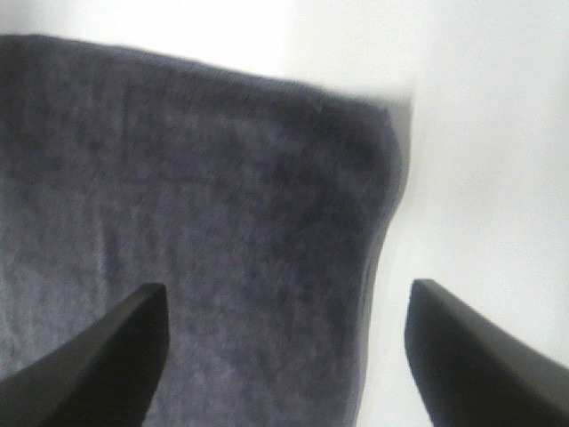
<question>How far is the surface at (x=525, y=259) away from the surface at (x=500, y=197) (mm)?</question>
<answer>approx. 32 mm</answer>
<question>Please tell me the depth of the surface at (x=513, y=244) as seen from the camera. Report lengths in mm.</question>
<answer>approx. 215 mm</answer>
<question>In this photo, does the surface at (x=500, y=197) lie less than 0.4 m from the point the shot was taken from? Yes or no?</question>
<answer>yes</answer>
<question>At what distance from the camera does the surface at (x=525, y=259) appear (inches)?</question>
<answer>approx. 8.4 in</answer>
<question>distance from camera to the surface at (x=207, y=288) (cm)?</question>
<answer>approx. 28.5 cm</answer>
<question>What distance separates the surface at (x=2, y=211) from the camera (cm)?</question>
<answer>approx. 34.7 cm</answer>
